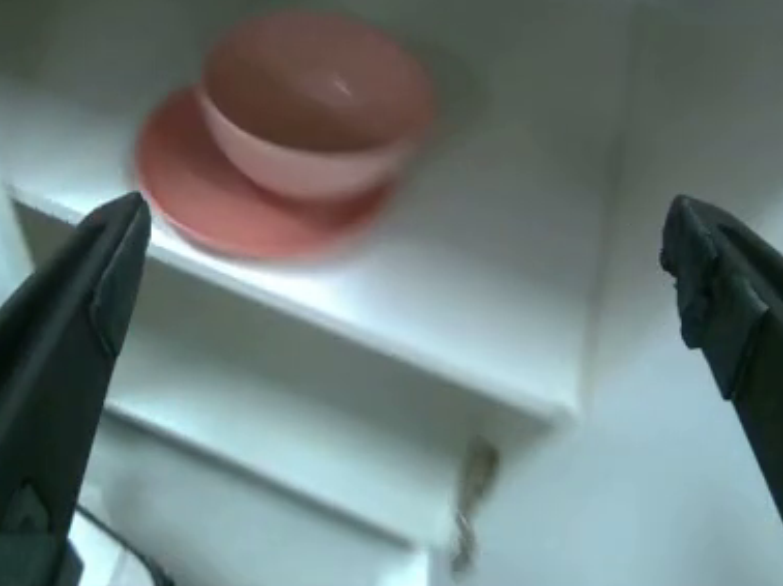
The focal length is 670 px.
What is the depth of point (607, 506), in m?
0.31
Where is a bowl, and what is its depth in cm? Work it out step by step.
Position in the image: (313, 90)
Endpoints: (212, 54), (412, 154)
Size in pixels = sqrt((412 - 212)^2 + (154 - 54)^2) = 224 px
Real size: about 13.2 cm
Depth = focal length * real size / size in pixels = 670 * 13.2 / 224 = 39.5 cm
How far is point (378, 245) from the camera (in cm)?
40.4
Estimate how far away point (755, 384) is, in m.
0.10
